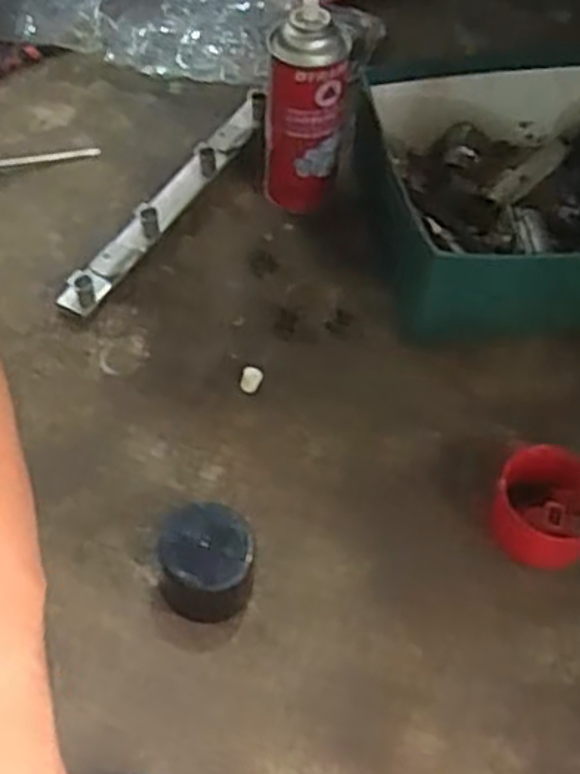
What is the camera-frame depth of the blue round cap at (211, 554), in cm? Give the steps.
Opposite edges: (207, 501), (207, 623)
Real size across the view ~ 7.8 cm
Size in pixels = 623 - 501 = 122 px
Focal length ~ 930 px
Distance from the camera = focal length * real size / size in pixels = 930 * 7.8 / 122 = 59.5 cm
